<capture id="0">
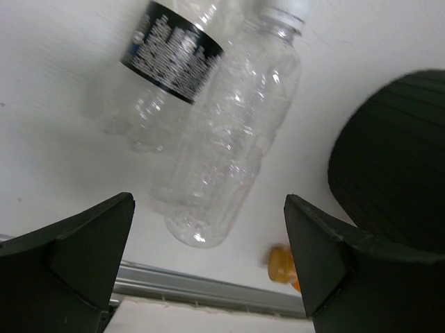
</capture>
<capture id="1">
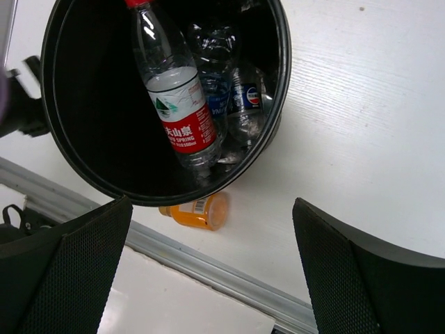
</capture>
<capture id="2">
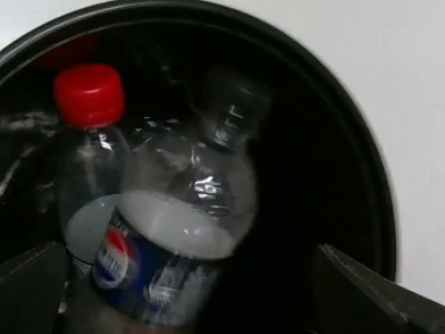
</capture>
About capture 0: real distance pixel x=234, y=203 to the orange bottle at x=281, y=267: 150mm
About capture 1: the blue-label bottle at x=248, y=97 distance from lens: 426mm
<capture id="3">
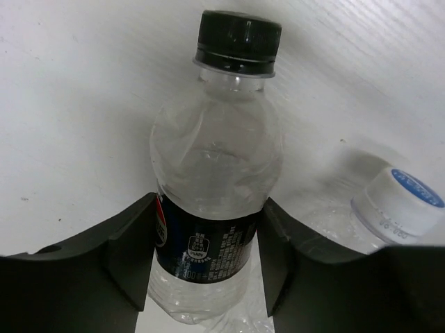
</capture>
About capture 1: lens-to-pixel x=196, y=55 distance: 311mm
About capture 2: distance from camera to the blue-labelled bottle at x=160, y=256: 245mm
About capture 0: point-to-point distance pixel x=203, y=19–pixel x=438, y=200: 199mm
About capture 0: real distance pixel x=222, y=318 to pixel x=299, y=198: 351mm
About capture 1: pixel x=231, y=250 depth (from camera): 501mm
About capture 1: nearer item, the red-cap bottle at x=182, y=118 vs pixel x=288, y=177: The red-cap bottle at x=182, y=118
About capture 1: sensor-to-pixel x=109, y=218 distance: 122mm
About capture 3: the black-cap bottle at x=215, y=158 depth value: 108mm
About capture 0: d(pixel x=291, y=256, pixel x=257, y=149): 199mm
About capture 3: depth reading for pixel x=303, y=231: 91mm
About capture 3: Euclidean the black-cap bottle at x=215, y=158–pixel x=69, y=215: 150mm
